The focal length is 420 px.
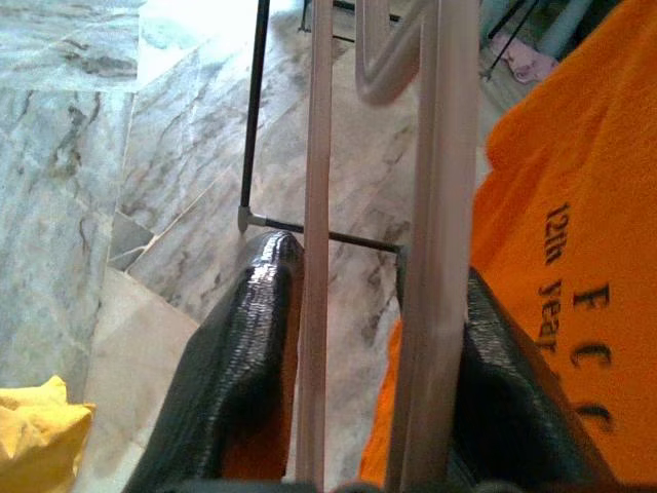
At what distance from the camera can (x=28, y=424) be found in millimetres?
625

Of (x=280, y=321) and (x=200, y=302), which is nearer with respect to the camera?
(x=280, y=321)

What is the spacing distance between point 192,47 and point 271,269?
3.880 feet

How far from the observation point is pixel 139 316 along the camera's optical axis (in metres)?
0.768

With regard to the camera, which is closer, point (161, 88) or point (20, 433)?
point (20, 433)

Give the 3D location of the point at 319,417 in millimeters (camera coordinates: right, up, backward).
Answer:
(-2, -52, -124)

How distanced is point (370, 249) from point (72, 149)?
0.676 m

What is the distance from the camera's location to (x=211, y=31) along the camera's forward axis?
1123 mm

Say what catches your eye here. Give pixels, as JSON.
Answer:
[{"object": "orange shirt", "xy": [576, 258]}]

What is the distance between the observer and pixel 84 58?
3.313ft

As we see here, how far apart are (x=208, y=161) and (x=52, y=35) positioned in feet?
1.728

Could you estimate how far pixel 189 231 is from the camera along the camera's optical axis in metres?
0.858

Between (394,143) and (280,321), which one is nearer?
(280,321)

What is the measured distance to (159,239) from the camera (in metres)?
0.839

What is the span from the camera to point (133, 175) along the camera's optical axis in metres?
0.894

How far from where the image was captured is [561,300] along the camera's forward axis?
0.721 ft

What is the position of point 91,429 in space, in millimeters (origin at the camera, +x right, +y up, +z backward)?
(-382, -303, -675)

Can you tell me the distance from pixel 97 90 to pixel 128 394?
0.699 meters
